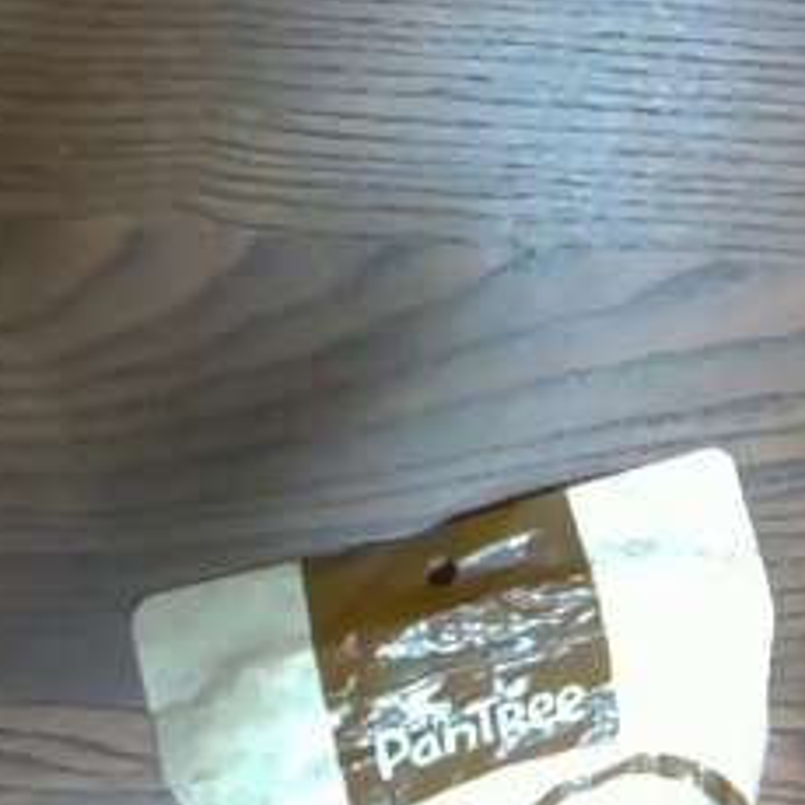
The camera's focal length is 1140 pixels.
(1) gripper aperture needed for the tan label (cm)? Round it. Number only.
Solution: 7
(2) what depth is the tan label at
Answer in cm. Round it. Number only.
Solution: 27
